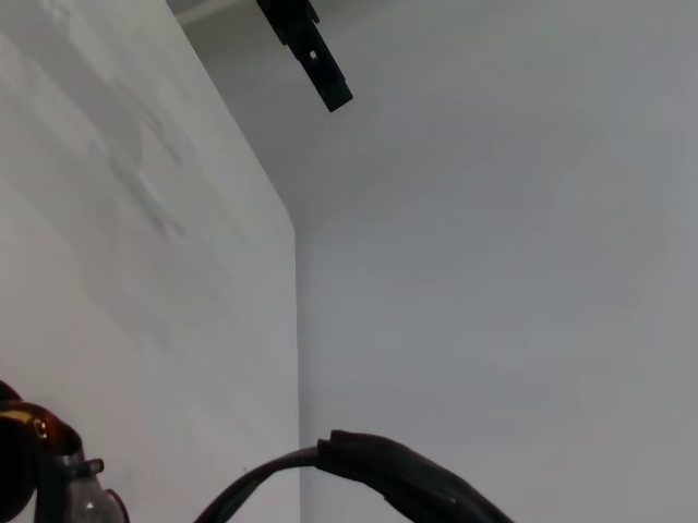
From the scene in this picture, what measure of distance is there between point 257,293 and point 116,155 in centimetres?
20.1

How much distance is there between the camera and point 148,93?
49.9cm

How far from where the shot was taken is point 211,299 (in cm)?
48.6

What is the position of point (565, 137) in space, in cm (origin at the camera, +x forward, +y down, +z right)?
(72.4, -13.7, 22.8)

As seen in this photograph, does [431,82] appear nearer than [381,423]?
No

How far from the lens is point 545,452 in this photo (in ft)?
1.61

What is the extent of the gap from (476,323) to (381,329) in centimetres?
9.2

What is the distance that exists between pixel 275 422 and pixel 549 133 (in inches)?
17.41

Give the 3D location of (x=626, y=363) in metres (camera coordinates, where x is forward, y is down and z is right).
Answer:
(0.516, 0.078, 0.209)

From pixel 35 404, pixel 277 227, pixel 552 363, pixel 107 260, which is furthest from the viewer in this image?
pixel 277 227

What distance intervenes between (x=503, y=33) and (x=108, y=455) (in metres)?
0.80

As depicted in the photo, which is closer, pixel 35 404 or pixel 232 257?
pixel 35 404

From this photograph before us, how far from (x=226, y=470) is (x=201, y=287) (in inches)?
5.07

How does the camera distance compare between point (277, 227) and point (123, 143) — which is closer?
point (123, 143)

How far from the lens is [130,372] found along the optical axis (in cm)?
35.6

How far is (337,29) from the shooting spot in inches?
44.10

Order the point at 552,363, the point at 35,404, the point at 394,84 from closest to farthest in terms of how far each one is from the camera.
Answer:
the point at 35,404 → the point at 552,363 → the point at 394,84

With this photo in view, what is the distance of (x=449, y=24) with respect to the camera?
39.25 inches

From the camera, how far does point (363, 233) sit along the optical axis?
73.8cm

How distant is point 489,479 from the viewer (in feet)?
1.62

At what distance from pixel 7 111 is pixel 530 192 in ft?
1.65

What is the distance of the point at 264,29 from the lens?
1.23m

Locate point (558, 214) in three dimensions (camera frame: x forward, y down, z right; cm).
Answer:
(64.9, -4.8, 19.8)
